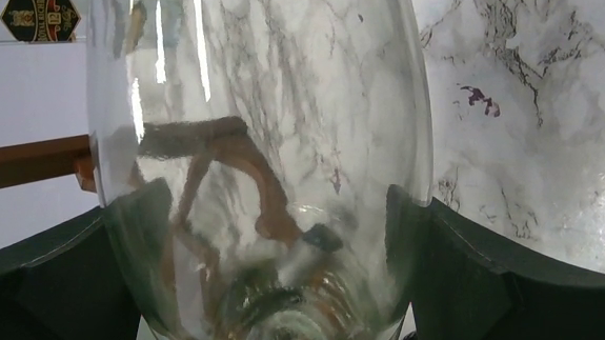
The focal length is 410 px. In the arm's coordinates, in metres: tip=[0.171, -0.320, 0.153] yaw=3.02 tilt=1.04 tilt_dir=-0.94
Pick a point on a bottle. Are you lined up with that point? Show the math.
Bottle: at (11, 4)
Going straight down, the gripper lands at: (467, 141)
Error right in the picture ≈ -0.367 m
Error up in the picture ≈ 0.098 m
Picture right, in the arm's axes = (cos(yaw), sin(yaw)) = (cos(3.02), sin(3.02)) = (-0.993, 0.121)
Picture up, in the arm's axes = (-sin(yaw), cos(yaw)) = (-0.121, -0.993)
Move = error right · picture right + error up · picture up = -0.367 · (-0.993, 0.121) + 0.098 · (-0.121, -0.993) = (0.353, -0.142) m
Target = tip + move = (0.171, -0.320) + (0.353, -0.142) = (0.524, -0.462) m
Length of the move = √(0.353² + (-0.142)²) = 0.380 m
Lined up (within 0.02 m)? 0.380 ≥ 0.02, so no
